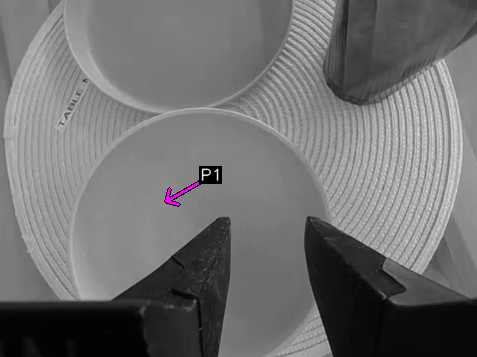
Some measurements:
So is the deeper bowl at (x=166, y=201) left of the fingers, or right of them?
Left.
